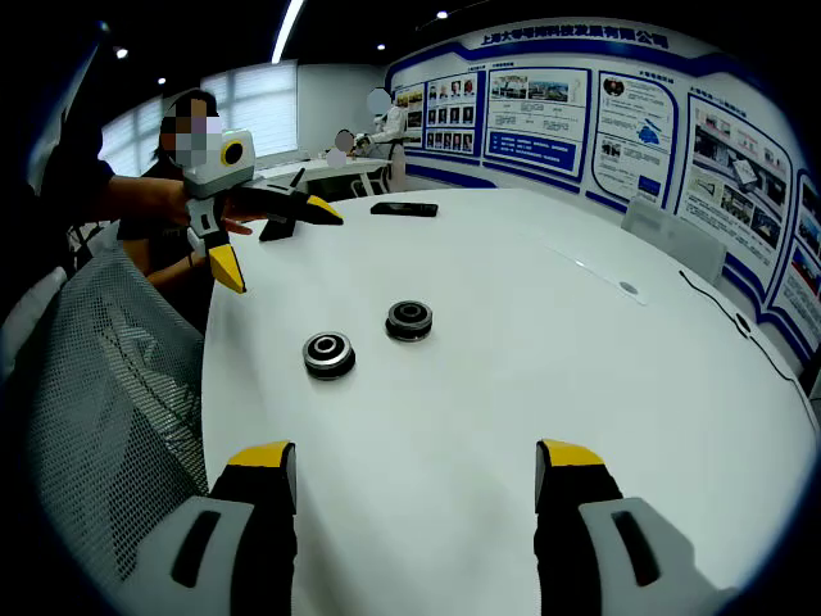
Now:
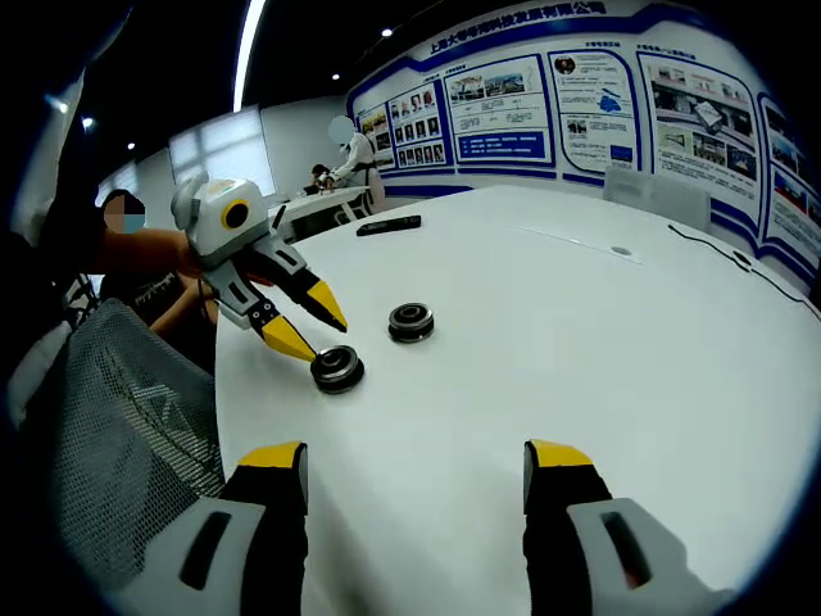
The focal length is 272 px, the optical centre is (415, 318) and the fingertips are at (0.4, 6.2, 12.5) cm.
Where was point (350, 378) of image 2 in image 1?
[341, 367]
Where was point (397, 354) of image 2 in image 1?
[391, 351]
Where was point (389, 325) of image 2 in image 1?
[387, 319]
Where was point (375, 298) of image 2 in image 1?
[376, 285]
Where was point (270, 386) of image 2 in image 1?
[258, 360]
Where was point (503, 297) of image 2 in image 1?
[505, 311]
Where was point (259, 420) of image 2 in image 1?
[245, 394]
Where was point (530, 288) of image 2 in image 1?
[533, 307]
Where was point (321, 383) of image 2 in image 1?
[311, 368]
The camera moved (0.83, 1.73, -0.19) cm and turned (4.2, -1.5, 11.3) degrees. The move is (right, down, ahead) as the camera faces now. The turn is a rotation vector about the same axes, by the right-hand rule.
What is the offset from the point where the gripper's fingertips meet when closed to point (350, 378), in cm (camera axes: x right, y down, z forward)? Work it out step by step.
Same point in image 1: (341, 367)
Lens distortion: small
Corrected for the turn = (341, 367) rotated by (-4.2, 1.5, -11.3) degrees = (360, 401)
Parallax in y = 401 - 378 = 23 px
Pixels from centre = 401 - 318 = 83 px
Depth = (focal length × move down - pixels from centre × move ahead) / parallax = (272 × 1.73 - 83 × (-0.19)) / 23 = (470.56 - (-15.77)) / 23 = 486.33 / 23 = 21.1 cm
Right of the camera ≈ -5.3 cm
Down from the camera ≈ 4.9 cm
From the fingertips = (right, down, depth) - fingertips = (-5.3, 4.9, 21.1) - (0.4, 6.2, 12.5) = (-5.7, -1.3, 8.6) cm
Would closing now pinch that exact spot? no
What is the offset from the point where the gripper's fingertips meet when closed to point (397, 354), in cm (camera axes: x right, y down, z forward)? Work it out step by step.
Same point in image 1: (391, 351)
Lens distortion: small
Corrected for the turn = (391, 351) rotated by (-4.2, 1.5, -11.3) degrees = (407, 375)
Parallax in y = 375 - 354 = 21 px
Pixels from centre = 375 - 318 = 57 px
Depth = (focal length × move down - pixels from centre × move ahead) / parallax = (272 × 1.73 - 57 × (-0.19)) / 21 = (470.56 - (-10.83)) / 21 = 481.39 / 21 = 22.9 cm
Right of the camera = (x - centre x) × depth / focal length = (397 - 415) × 22.9 / 272 = -1.5 cm
Down from the camera = (y - centre y) × depth / focal length = (354 - 318) × 22.9 / 272 = 3.0 cm
From the fingertips = (right, down, depth) - fingertips = (-1.5, 3.0, 22.9) - (0.4, 6.2, 12.5) = (-1.9, -3.2, 10.4) cm
Would closing now pinch that exact spot? no
